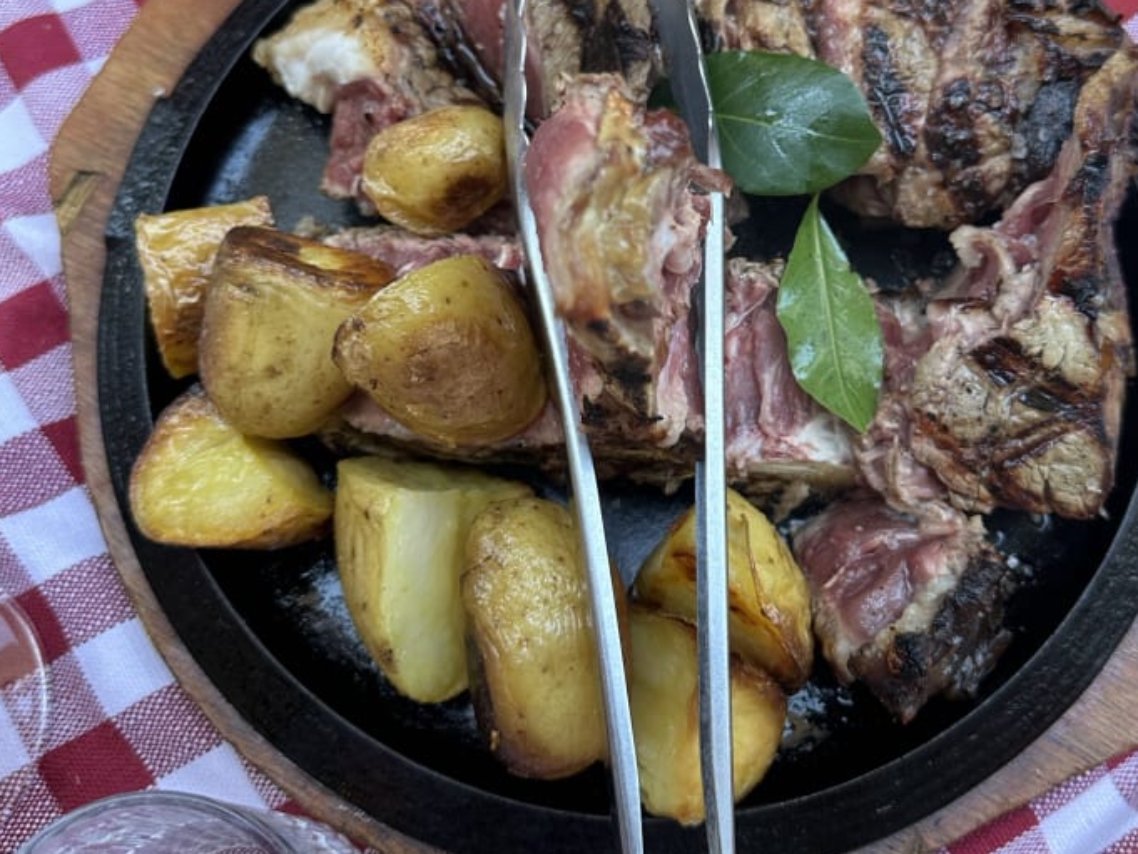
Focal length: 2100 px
object length the golden browned potato seen at <532, 639>: 7.3 cm
range the golden browned potato seen at <532, 639> to the black cast iron skillet seen at <436, 746>: 6.4 cm
est. distance the wooden board edge seen at <1048, 764> to the metal tongs seen at <711, 462>: 13.6 cm
